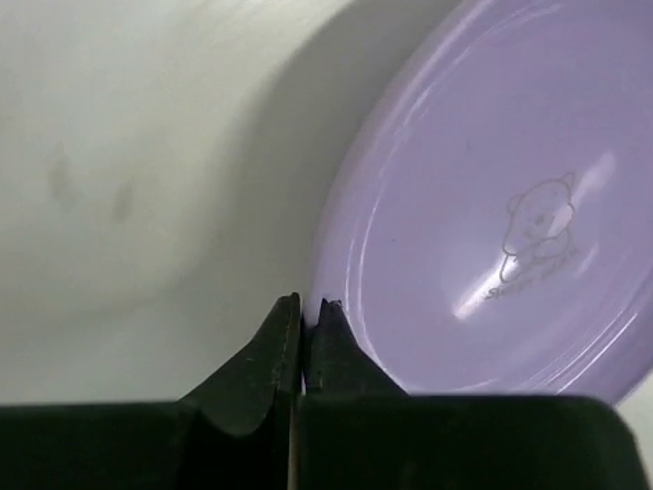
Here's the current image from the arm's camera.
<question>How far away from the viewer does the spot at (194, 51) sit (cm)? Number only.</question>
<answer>14.9</answer>
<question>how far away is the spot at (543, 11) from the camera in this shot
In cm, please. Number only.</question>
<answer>17.0</answer>
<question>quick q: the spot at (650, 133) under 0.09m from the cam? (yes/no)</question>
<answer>No.</answer>
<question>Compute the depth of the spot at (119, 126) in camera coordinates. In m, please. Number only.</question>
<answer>0.151</answer>
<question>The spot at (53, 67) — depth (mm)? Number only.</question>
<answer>141</answer>
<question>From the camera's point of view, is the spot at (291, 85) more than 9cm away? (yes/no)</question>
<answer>Yes.</answer>
